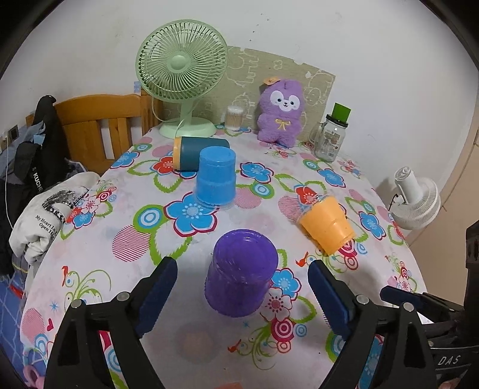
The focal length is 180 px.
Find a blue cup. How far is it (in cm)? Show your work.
Location: (215, 189)
Edge pixels: (214, 206), (218, 146)
Size in pixels = √((218 - 214)² + (206 - 146)²) = 60 px
Actual size ≈ 9.3 cm
Distance from the camera = focal length × actual size / size in pixels = 180 × 9.3 / 60 = 27.9 cm
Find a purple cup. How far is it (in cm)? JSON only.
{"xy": [243, 265], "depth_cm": 13.4}
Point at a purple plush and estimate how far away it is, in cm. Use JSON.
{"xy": [281, 101], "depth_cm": 46.7}
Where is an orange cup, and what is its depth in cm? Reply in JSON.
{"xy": [325, 222], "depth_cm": 23.7}
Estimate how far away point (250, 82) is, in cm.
49.6
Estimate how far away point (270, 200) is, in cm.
32.8
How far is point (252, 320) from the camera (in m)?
0.17
